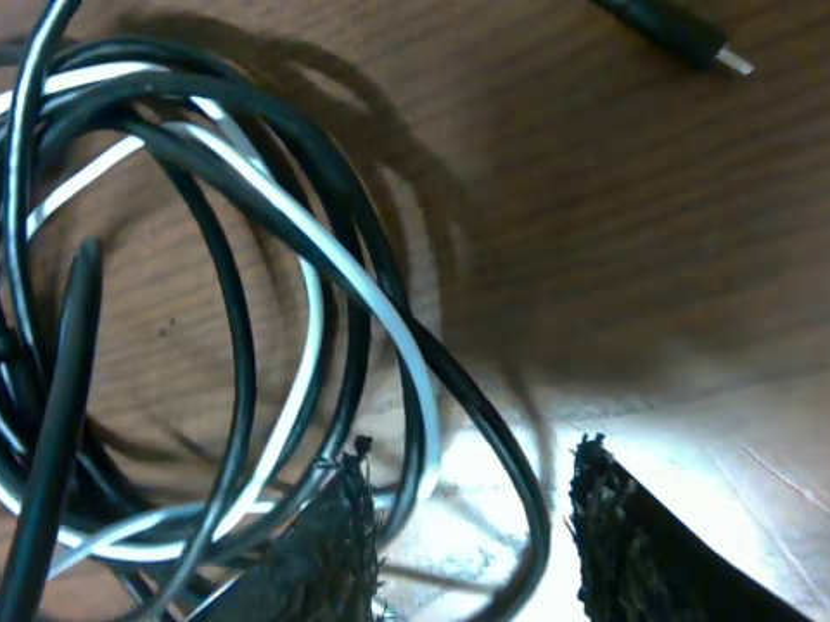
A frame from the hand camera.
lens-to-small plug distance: 10.5 centimeters
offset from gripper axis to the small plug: 4.2 centimeters right, then 7.5 centimeters up
